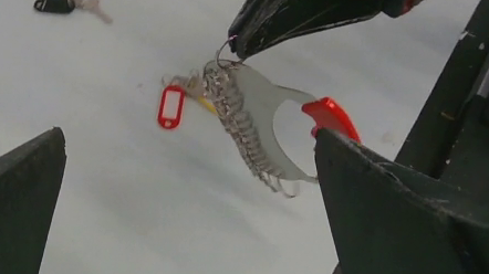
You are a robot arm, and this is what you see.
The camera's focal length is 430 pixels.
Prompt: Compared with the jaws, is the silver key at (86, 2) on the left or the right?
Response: left

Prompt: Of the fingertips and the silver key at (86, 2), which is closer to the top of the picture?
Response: the silver key at (86, 2)

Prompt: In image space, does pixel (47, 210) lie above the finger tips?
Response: no

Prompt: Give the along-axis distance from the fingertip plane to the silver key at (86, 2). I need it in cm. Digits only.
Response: 31.2

